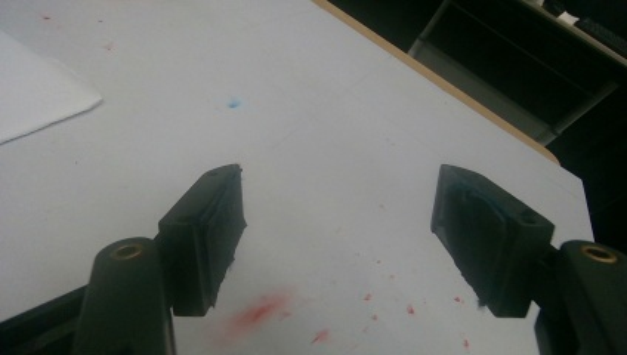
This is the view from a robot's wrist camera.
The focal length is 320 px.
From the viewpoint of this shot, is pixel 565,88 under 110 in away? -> Yes
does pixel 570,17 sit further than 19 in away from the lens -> Yes
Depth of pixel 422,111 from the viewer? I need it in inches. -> 13.8
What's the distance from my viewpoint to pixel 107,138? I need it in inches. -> 6.9
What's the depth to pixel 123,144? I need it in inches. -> 7.0
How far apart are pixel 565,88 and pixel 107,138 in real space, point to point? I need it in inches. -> 65.8
